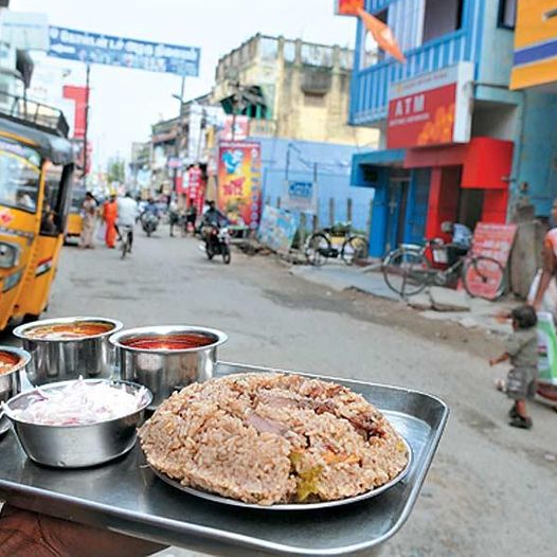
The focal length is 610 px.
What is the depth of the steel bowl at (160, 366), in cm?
164.9
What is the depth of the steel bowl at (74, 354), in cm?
173.6
